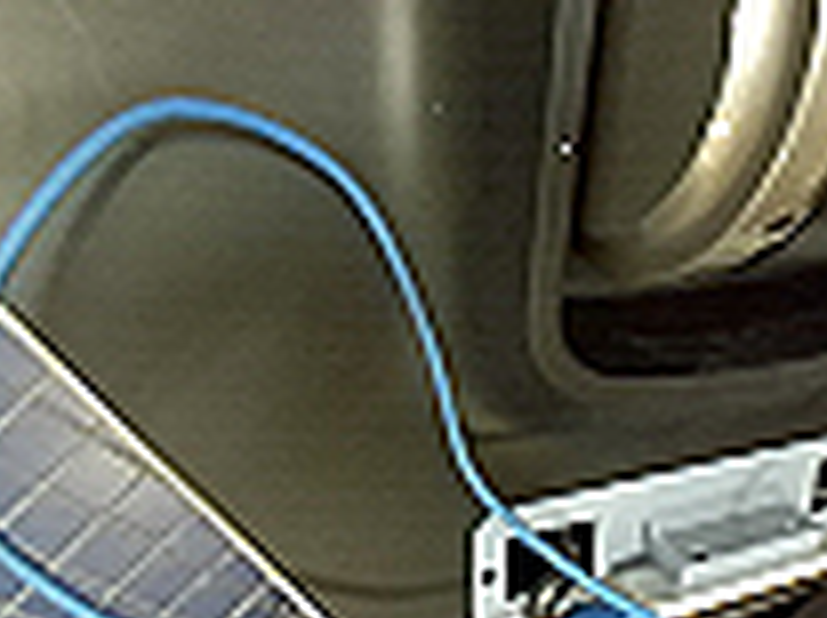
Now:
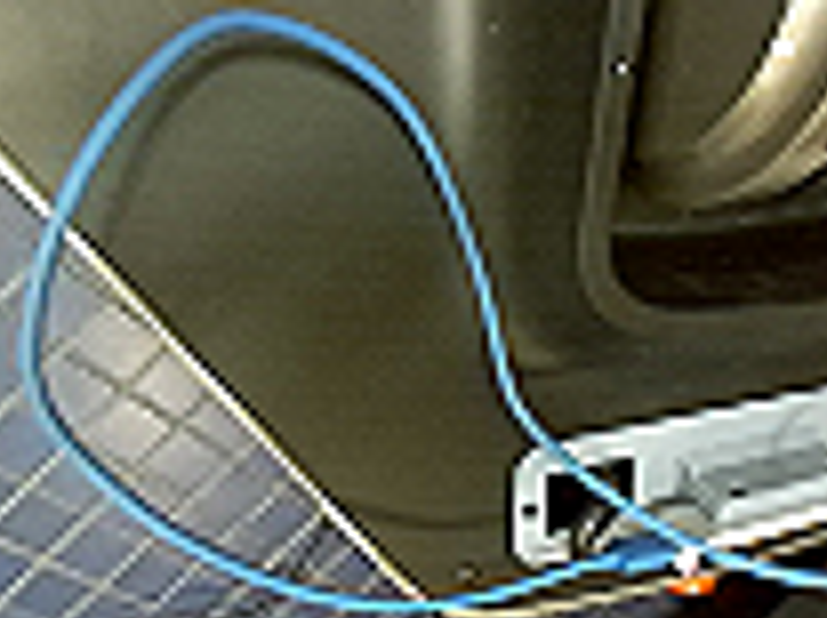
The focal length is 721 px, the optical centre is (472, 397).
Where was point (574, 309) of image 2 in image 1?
[526, 376]
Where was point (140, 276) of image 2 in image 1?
[76, 356]
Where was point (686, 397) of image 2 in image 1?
[646, 457]
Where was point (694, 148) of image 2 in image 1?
[638, 227]
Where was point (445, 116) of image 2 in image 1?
[391, 189]
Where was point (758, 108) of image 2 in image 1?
[701, 187]
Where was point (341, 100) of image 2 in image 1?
[284, 176]
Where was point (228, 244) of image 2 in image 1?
[168, 320]
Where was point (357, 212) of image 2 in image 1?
[302, 285]
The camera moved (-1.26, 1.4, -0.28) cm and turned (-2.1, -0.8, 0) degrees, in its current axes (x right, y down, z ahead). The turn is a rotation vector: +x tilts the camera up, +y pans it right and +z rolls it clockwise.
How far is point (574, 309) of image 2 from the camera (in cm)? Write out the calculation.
Same point in image 1: (526, 376)
Lens distortion: small
Without the rotation = (526, 376) rotated by (2.1, 0.8, 0) degrees = (536, 349)
Parallax in y = 349 - 309 = 40 px
Pixels from centre = 349 - 397 = -48 px
Depth = (focal length · move down - pixels from centre · move ahead) / parallax = (721 · 1.4 - (-48) · (-0.28)) / 40 = (1009.4 - 13.44) / 40 = 995.96 / 40 = 24.9 cm
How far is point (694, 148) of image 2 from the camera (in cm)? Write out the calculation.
Same point in image 1: (638, 227)
Lens distortion: small
Without the rotation = (638, 227) rotated by (2.1, 0.8, 0) degrees = (650, 198)
Parallax in y = 198 - 148 = 50 px
Pixels from centre = 198 - 397 = -199 px
Depth = (focal length · move down - pixels from centre · move ahead) / parallax = (721 · 1.4 - (-199) · (-0.28)) / 50 = (1009.4 - 55.72) / 50 = 953.68 / 50 = 19.1 cm
